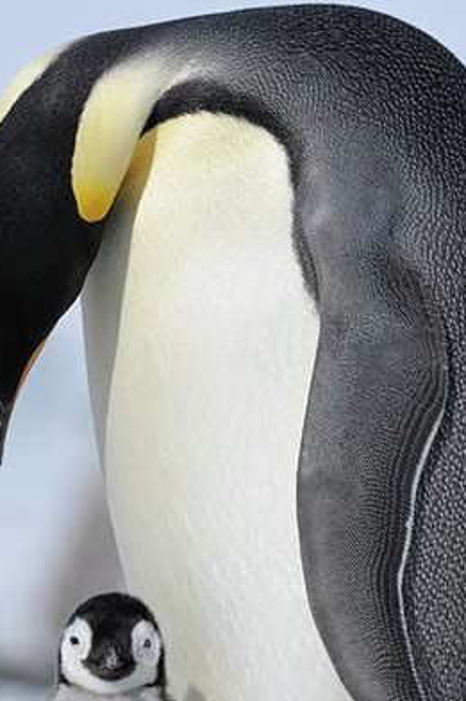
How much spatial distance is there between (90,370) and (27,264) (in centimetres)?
36

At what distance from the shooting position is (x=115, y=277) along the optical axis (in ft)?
22.9

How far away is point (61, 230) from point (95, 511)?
1548 centimetres

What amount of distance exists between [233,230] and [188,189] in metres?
0.12

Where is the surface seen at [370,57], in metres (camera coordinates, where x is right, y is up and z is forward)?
(0.18, 0.38, 6.94)

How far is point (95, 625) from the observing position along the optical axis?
20.4 feet

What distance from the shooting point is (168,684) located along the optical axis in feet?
22.3

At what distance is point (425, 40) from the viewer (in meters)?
7.12

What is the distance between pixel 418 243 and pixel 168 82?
0.51 m

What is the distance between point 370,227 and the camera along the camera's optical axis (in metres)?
6.50

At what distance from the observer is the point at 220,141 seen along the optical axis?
6806 mm

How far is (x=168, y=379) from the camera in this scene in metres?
6.77

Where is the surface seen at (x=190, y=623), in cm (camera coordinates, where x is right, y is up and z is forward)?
(-5, -34, 678)

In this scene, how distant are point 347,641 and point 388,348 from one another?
37cm

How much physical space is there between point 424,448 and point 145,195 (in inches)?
26.1

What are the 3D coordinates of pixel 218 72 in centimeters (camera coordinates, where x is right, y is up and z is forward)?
(-2, 35, 683)

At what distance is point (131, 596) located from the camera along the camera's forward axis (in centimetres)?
635

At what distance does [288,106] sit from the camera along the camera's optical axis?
22.1 ft
